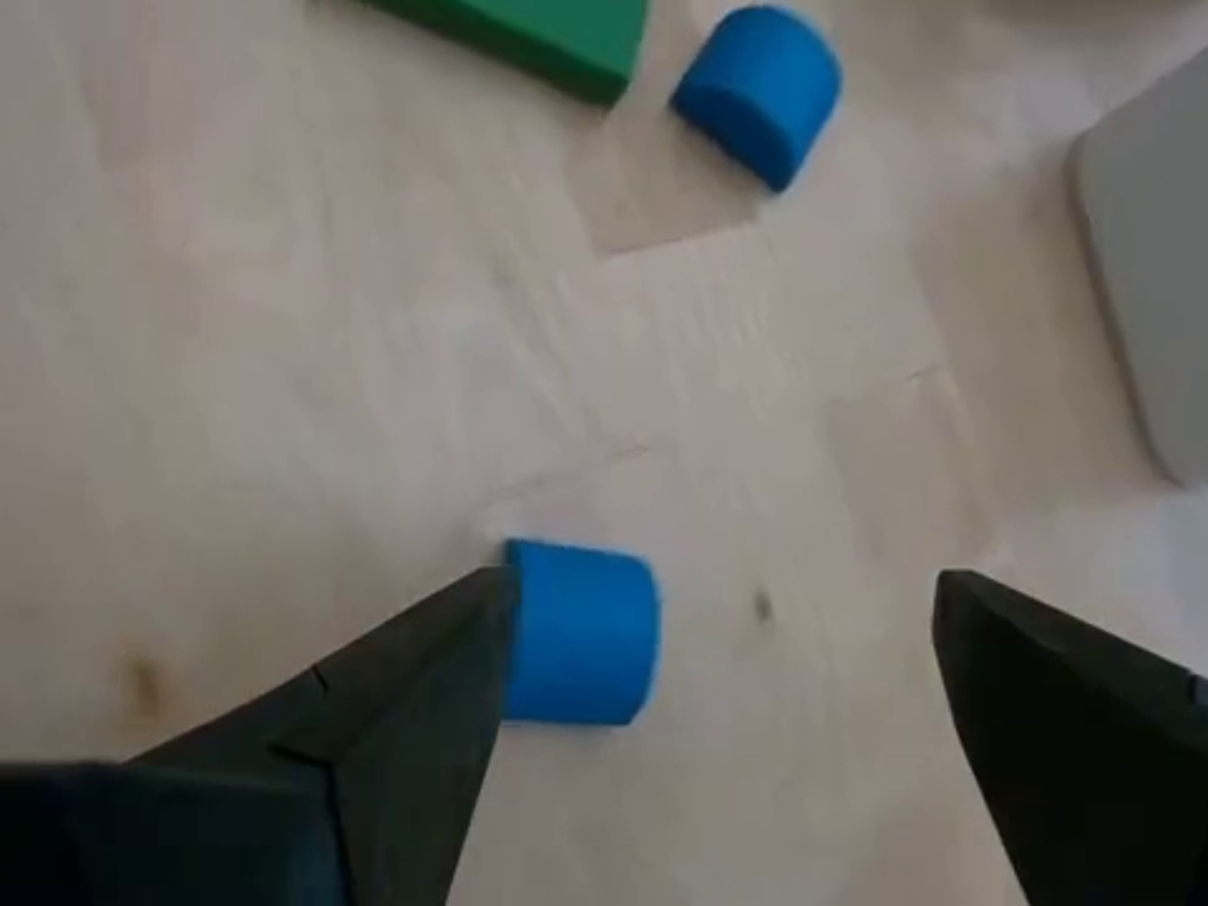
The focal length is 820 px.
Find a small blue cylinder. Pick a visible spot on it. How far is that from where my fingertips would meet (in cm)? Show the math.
Where the fingertips would meet: at (724, 594), depth ≈ 10.9 cm
Small blue cylinder: at (585, 632), depth ≈ 15.8 cm
Ahead = object depth - fingertip depth = 15.8 - 10.9 = 4.9 cm
Right of the fingertips ≈ -2.2 cm
Down from the fingertips ≈ 1.6 cm
Straight-line distance = √(ahead² + right² + down²) = √(4.9² + (-2.2)² + 1.6²) = 5.6 cm
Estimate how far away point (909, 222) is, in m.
0.23
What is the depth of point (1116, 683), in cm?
7.1
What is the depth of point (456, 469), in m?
0.17
